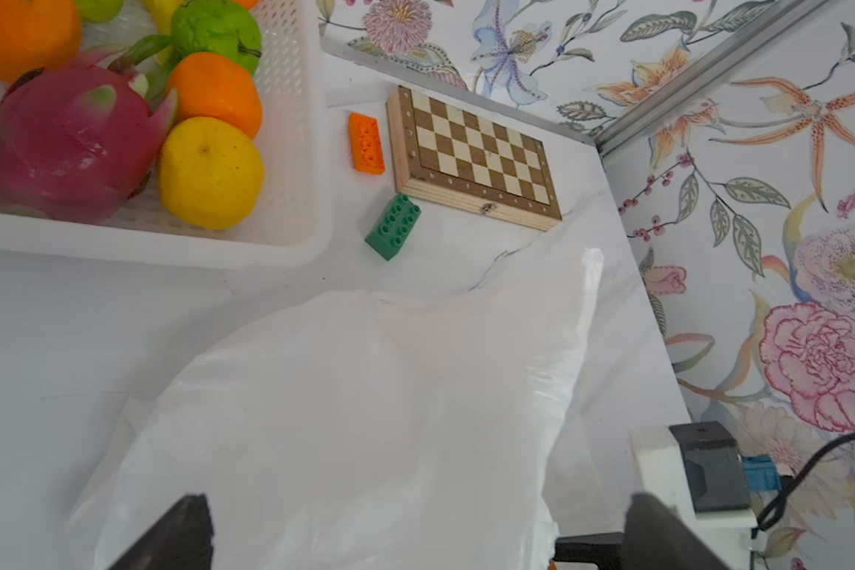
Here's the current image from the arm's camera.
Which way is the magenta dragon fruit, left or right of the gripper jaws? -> left
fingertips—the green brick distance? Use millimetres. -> 409 millimeters
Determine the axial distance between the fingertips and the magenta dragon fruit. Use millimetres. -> 229 millimeters
